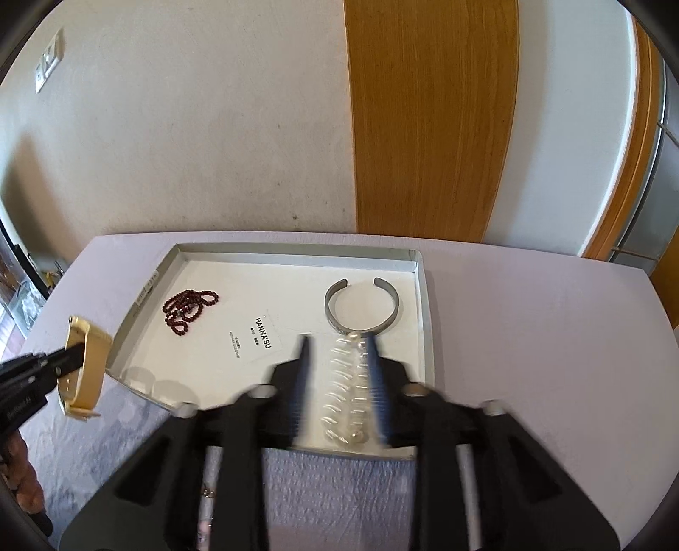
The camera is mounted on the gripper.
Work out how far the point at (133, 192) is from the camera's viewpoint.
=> 0.338 meters
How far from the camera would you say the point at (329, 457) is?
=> 0.151 meters
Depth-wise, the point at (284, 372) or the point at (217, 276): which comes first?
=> the point at (284, 372)
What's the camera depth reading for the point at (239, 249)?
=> 0.284 meters
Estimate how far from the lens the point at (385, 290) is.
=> 0.249 meters
